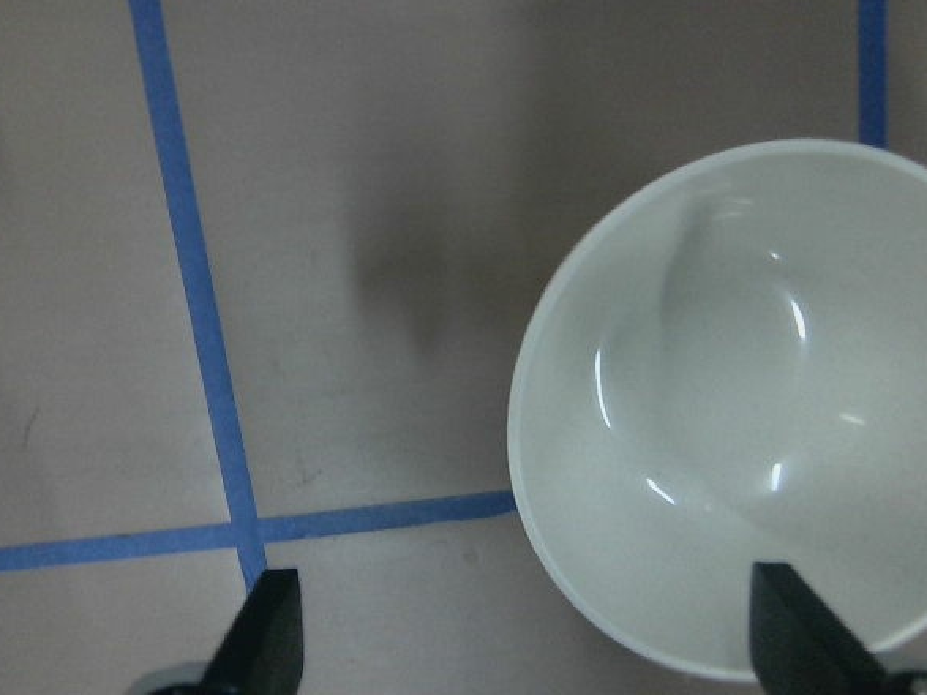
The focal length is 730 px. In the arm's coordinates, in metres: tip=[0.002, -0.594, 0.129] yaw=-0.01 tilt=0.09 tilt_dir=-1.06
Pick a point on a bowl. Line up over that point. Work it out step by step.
Bowl: pixel (738, 383)
Where the gripper would land: (487, 421)
Offset right in the picture ≈ 0.092 m
Offset up in the picture ≈ 0.012 m
Picture right, in the arm's axes = (cos(yaw), sin(yaw)) = (cos(-0.01), sin(-0.01)) = (1.000, -0.010)
Picture up, in the arm's axes = (-sin(yaw), cos(yaw)) = (0.010, 1.000)
Move = offset right × picture right + offset up × picture up = 0.092 × (1.000, -0.010) + 0.012 × (0.010, 1.000) = (0.092, 0.011) m
Goal = tip + move = (0.002, -0.594) + (0.092, 0.011) = (0.094, -0.583) m
Length of the move = √(0.092² + 0.011²) = 0.093 m
Lined up before moving (within 0.02 m)? 0.093 ≥ 0.02, so no
